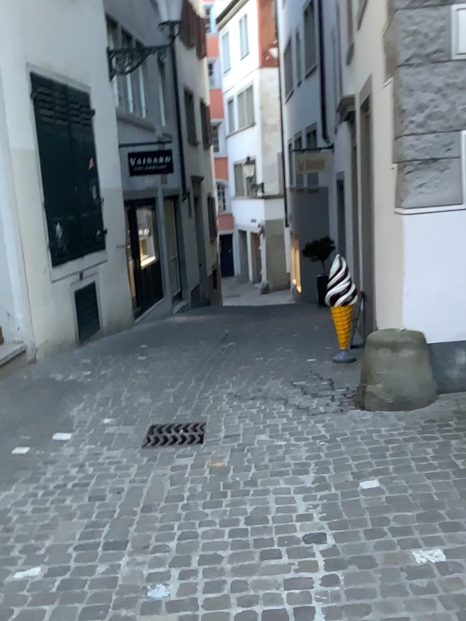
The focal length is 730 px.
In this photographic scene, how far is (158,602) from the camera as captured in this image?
7.94ft

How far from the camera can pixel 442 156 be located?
448 centimetres

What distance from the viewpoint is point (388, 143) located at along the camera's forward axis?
450cm

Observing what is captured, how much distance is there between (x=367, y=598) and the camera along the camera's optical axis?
230 centimetres

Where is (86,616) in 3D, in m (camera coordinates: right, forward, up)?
(-0.49, 2.37, -1.01)

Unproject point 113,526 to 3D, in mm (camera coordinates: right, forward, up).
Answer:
(-512, 3088, -932)

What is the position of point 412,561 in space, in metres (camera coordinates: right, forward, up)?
(0.63, 2.51, -0.88)

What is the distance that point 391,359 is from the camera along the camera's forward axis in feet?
14.7

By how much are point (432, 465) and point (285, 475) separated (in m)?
0.70

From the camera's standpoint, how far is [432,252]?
14.9 feet

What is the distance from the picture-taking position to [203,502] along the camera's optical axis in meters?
3.28

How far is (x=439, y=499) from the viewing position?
3020mm

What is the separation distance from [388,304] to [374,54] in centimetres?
157

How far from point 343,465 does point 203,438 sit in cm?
101

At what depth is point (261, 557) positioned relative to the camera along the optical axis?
2.68 meters
